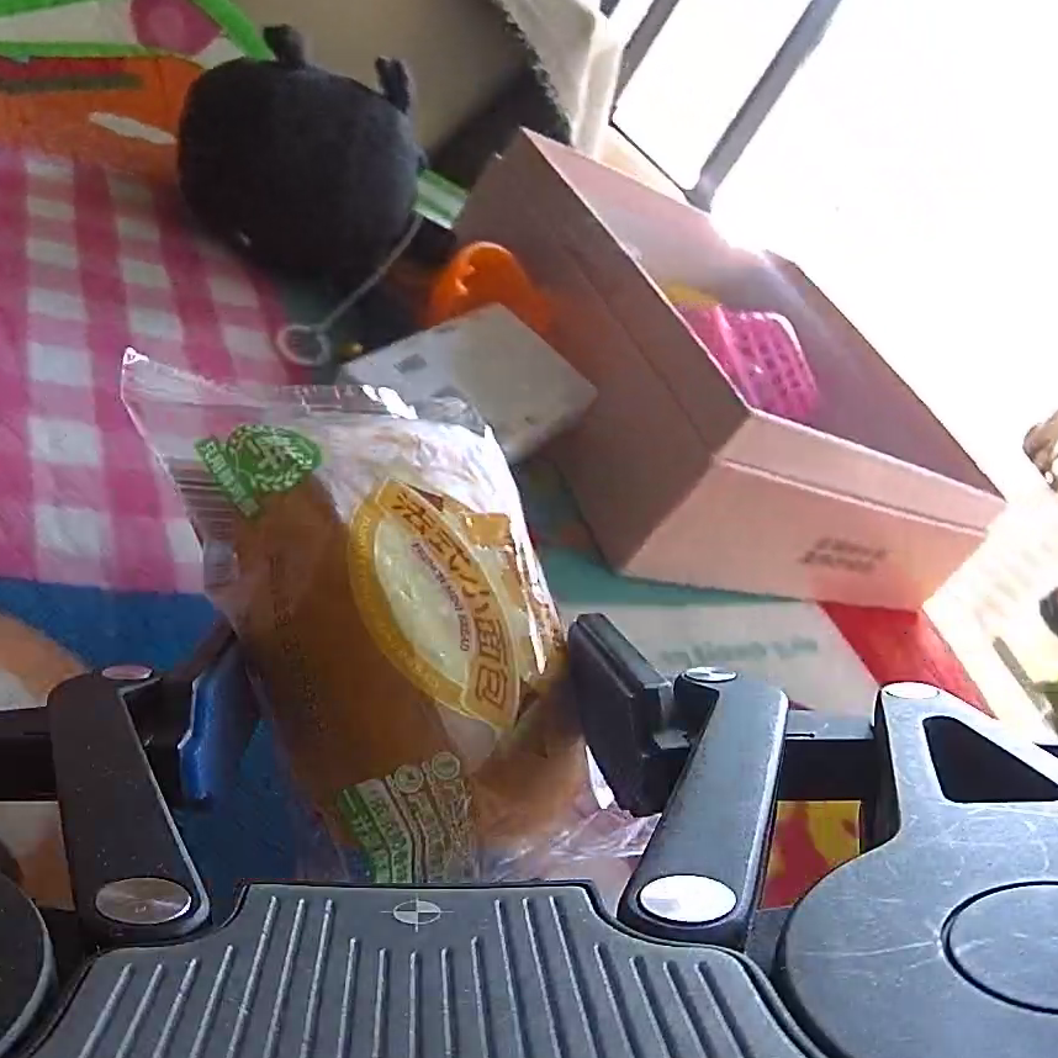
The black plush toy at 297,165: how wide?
85 millimeters
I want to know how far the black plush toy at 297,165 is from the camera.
294 millimeters
